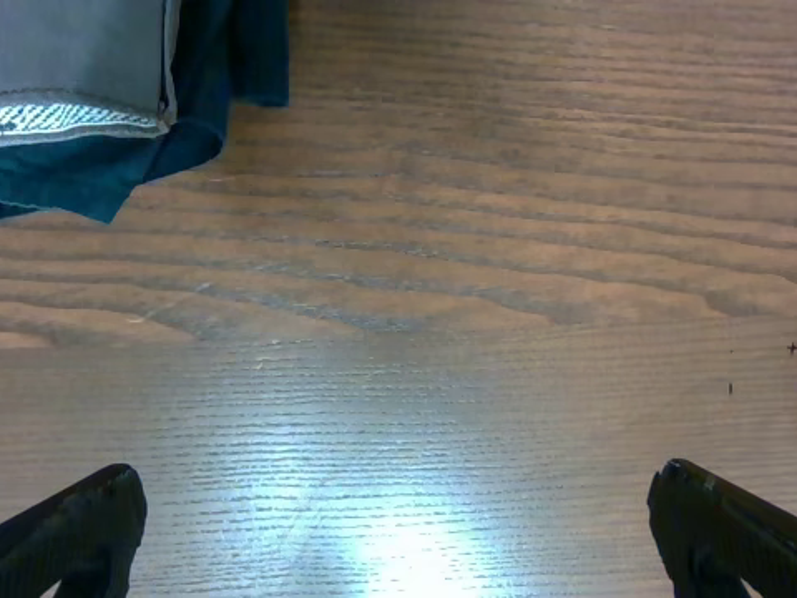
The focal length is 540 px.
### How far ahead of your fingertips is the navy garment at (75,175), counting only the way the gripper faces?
103 mm

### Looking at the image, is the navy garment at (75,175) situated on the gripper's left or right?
Left

